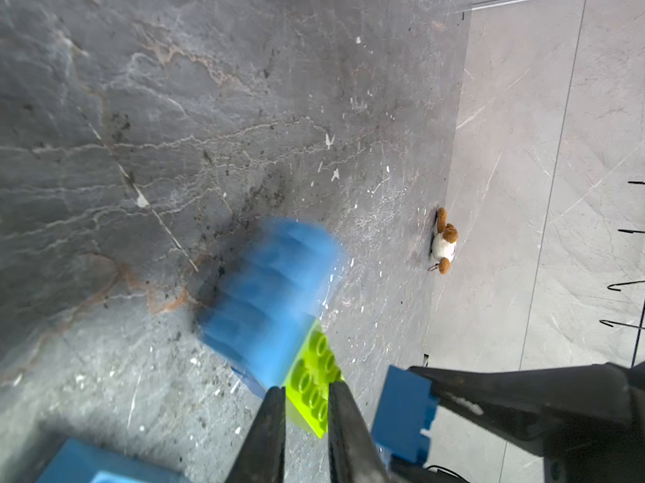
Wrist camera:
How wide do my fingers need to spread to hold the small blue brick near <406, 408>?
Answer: 2.3 centimetres
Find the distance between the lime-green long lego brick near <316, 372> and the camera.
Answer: 14.9 centimetres
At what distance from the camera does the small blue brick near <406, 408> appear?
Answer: 13.2 centimetres
